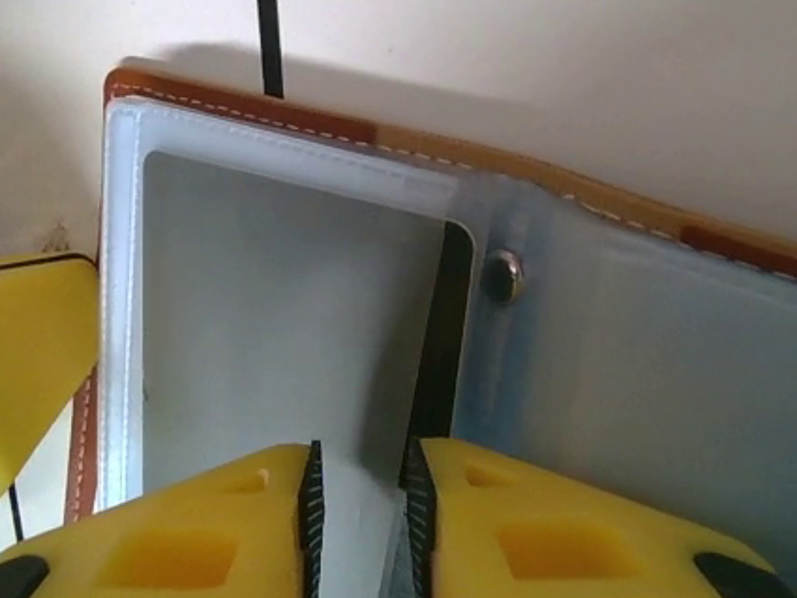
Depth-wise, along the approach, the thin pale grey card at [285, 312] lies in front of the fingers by 2.2 centimetres.
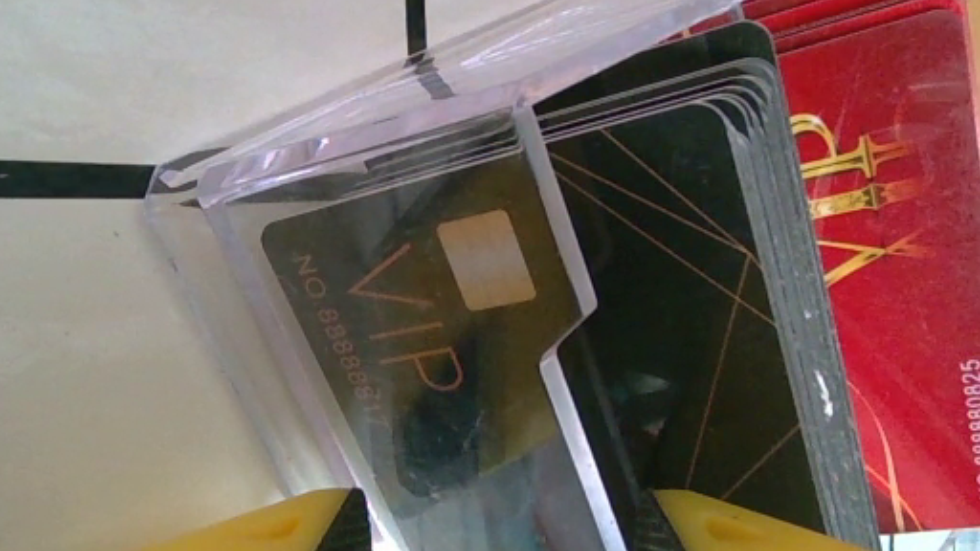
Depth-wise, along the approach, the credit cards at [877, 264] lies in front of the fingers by 2.8 centimetres.
